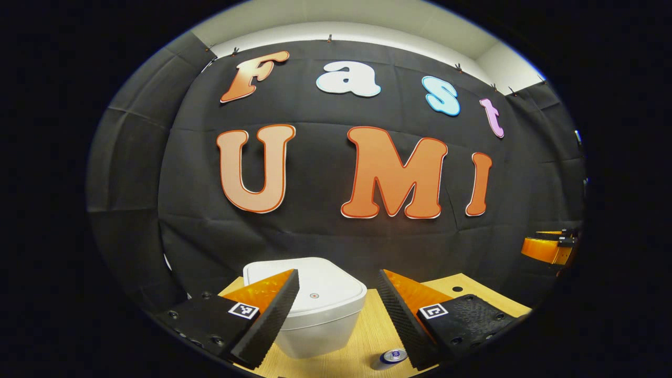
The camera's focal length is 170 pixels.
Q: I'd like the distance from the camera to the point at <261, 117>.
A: about 0.47 meters
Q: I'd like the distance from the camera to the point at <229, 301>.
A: about 0.06 meters
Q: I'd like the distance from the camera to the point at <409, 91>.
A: about 0.49 meters
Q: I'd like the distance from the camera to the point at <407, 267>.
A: about 0.60 meters
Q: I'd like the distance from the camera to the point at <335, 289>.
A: about 0.26 meters
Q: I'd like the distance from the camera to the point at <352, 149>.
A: about 0.49 meters
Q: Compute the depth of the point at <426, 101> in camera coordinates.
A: about 0.50 meters
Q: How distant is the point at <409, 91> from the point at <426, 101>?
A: about 0.08 meters
